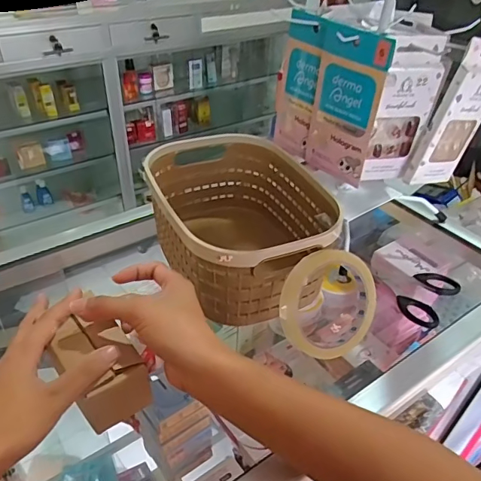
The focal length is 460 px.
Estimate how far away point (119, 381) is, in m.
0.338
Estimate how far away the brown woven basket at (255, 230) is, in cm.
48.5
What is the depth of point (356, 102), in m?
0.455
